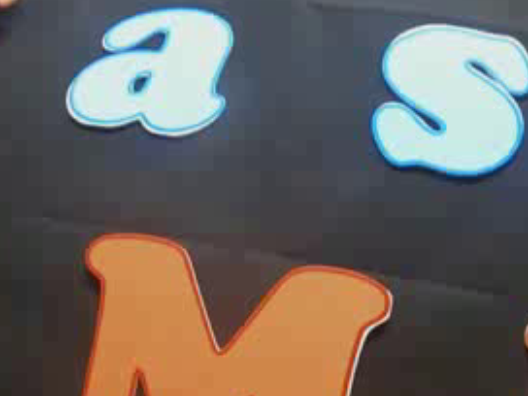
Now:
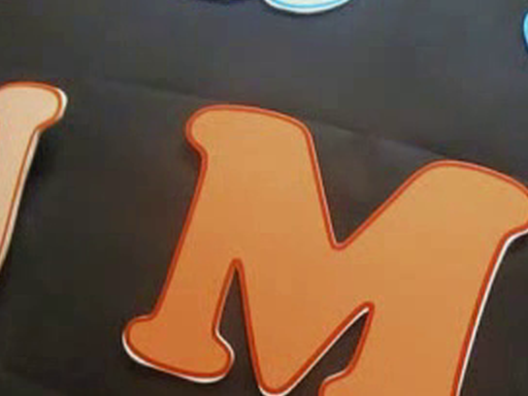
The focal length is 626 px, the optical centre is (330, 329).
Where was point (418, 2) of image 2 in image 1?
[279, 110]
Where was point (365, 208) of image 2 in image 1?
[239, 316]
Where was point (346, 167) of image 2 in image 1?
[221, 280]
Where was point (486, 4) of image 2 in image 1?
[339, 105]
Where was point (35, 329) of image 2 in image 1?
out of view
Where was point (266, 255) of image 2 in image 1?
[162, 363]
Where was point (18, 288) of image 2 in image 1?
out of view
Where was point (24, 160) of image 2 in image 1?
out of view
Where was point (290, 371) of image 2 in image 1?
out of view
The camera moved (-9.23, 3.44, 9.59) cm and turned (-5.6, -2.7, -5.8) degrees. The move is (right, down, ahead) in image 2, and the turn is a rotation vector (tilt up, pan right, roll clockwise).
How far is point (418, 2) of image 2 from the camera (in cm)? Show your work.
In image 1: (279, 110)
Lens distortion: too large to triangulate
Depth: about 57.8 cm
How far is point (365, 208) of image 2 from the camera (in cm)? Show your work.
In image 1: (239, 316)
Lens distortion: too large to triangulate
Depth: about 57.5 cm
